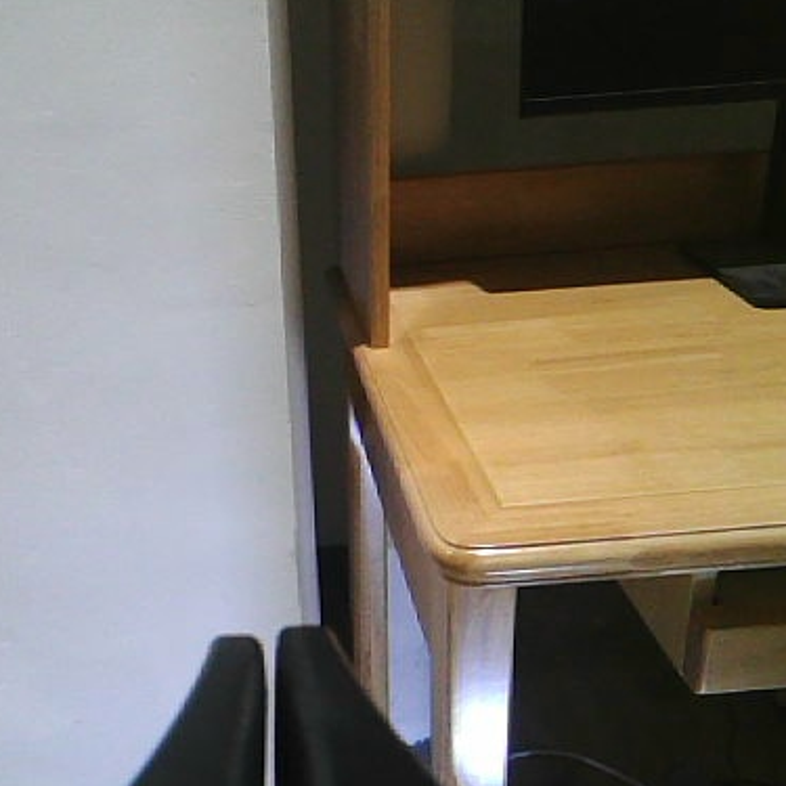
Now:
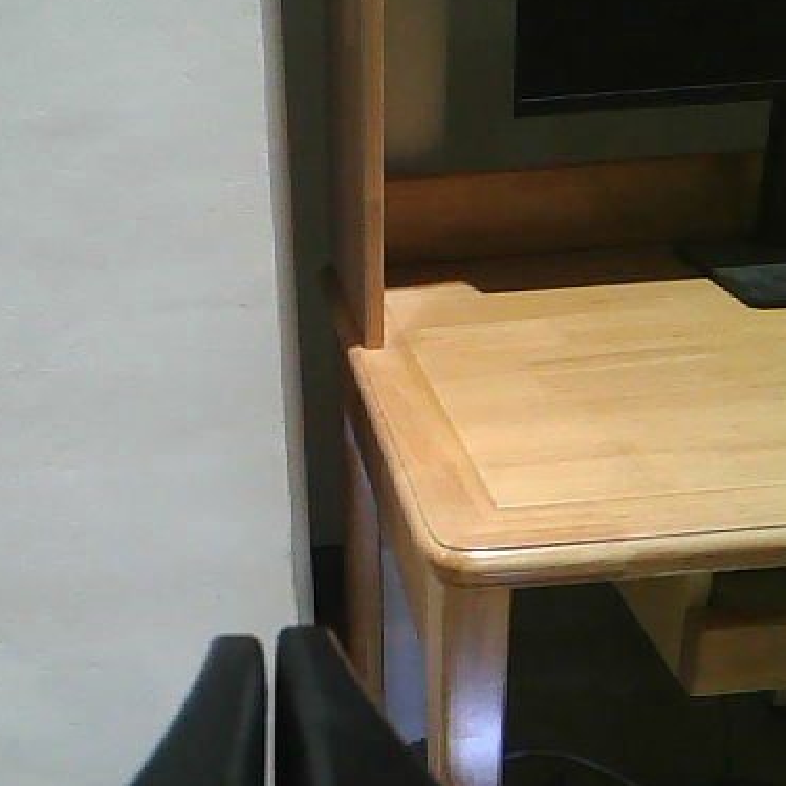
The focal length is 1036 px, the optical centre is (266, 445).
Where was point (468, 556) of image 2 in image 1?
[473, 554]
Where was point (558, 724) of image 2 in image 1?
[562, 724]
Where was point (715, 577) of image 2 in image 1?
[720, 576]
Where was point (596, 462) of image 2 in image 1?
[601, 461]
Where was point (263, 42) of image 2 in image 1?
[269, 43]
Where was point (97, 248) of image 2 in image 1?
[103, 248]
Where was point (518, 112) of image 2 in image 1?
[524, 112]
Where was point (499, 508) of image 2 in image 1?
[505, 506]
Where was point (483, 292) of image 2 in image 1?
[488, 291]
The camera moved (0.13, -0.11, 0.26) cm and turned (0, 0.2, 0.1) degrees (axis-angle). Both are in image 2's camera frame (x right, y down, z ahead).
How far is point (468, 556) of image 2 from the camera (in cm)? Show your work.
In image 1: (473, 554)
Lens distortion: small
Corrected for the turn = (473, 554) rotated by (0, -0.2, -0.1) degrees = (469, 554)
Shift in y = 554 - 556 = -2 px, too small to triangulate
Depth ~ 53.5 cm
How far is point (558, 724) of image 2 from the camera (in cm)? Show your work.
In image 1: (562, 724)
Lens distortion: small
Corrected for the turn = (562, 724) rotated by (0, -0.2, -0.1) degrees = (559, 723)
Shift in x = 559 - 558 = 1 px, too small to triangulate
Depth ~ 147.0 cm
